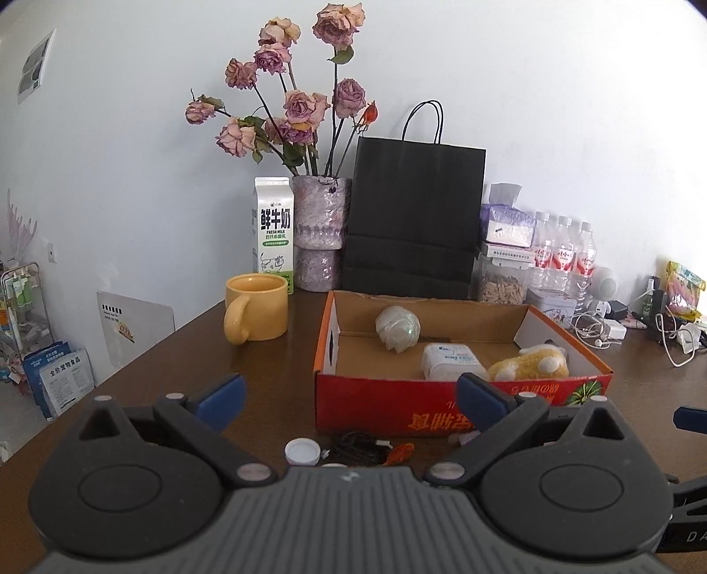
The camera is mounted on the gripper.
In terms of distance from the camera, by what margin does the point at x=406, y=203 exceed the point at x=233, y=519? 56.2 cm
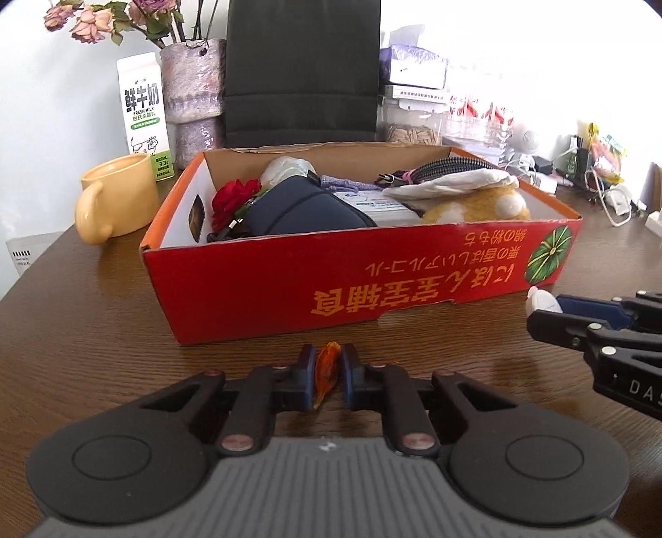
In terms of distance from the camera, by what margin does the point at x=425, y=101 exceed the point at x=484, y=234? 23.7 cm
